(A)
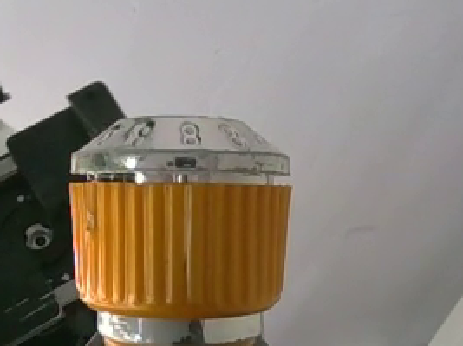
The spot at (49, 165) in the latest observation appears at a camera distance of 342 millimetres.
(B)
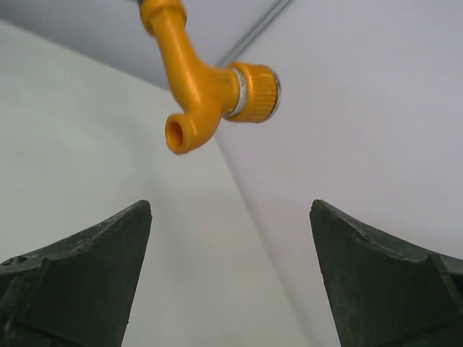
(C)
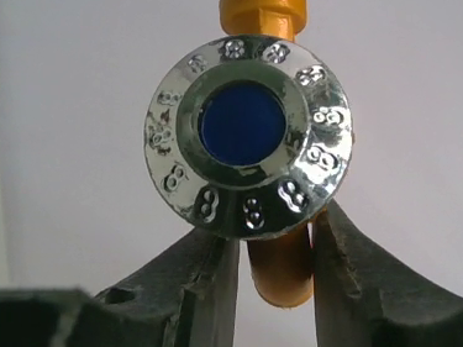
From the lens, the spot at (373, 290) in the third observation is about 75 millimetres away.
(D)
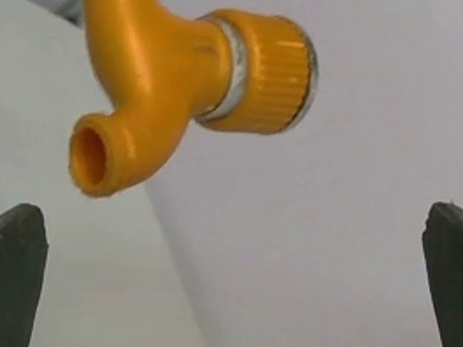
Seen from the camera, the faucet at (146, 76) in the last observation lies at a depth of 166 millimetres.
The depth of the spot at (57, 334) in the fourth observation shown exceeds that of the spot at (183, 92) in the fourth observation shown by 432 millimetres.
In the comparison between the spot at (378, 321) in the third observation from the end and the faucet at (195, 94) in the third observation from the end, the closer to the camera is the spot at (378, 321) in the third observation from the end.
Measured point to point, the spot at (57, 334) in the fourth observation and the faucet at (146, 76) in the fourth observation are 485 millimetres apart.
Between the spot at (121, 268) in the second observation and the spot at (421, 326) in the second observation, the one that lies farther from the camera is the spot at (121, 268) in the second observation.
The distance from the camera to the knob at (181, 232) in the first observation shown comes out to 107 millimetres.
